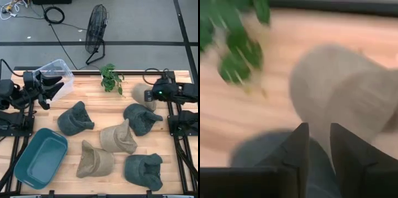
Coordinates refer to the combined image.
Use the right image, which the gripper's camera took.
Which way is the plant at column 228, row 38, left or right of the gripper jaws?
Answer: The answer is left.
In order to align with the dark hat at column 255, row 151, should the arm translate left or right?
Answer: Confirmed: left.
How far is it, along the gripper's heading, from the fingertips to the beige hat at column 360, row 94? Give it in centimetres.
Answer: I'd say 9.5 cm.
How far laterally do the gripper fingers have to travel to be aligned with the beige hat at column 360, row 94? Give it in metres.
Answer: From here, 0.053 m to the right.
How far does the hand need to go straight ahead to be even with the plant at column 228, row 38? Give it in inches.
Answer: Close to 7.1 in.
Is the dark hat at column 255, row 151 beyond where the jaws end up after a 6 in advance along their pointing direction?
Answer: Nope
